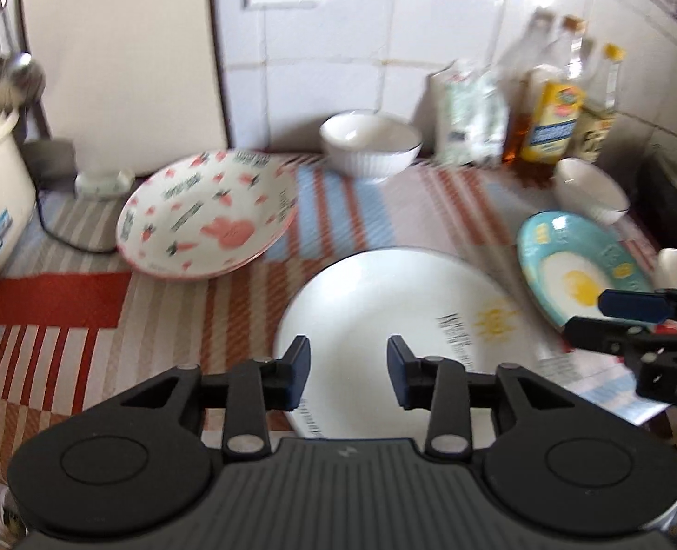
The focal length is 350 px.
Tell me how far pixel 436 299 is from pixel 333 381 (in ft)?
0.379

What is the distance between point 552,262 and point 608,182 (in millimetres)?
205

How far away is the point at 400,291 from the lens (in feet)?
0.950

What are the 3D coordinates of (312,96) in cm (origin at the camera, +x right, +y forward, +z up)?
(-3.5, 41.1, 23.4)

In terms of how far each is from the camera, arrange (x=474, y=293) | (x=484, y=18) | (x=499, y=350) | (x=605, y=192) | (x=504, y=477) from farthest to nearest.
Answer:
(x=605, y=192) → (x=484, y=18) → (x=474, y=293) → (x=499, y=350) → (x=504, y=477)

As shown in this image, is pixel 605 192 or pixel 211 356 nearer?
pixel 211 356

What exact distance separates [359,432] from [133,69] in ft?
1.438

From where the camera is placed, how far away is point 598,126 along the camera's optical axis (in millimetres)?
385

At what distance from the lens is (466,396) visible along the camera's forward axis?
7.9 cm

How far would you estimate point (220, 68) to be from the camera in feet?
1.090

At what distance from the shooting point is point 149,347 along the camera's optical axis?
26.7 cm

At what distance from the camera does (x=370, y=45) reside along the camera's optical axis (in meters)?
0.362

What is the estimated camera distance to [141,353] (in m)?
0.263

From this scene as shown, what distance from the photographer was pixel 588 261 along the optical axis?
0.349m

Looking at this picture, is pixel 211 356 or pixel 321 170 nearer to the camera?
pixel 211 356

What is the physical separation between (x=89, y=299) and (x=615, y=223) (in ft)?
2.347

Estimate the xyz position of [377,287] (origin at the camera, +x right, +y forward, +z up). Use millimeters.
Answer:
(32, 287, -10)

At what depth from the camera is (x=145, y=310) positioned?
289 mm

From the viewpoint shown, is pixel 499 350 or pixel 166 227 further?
pixel 166 227

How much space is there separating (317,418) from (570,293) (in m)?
0.296

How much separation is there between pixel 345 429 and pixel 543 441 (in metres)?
0.174

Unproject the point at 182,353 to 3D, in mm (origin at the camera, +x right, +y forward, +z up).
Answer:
(-132, 268, -67)

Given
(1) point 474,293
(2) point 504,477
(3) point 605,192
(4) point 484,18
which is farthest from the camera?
(3) point 605,192
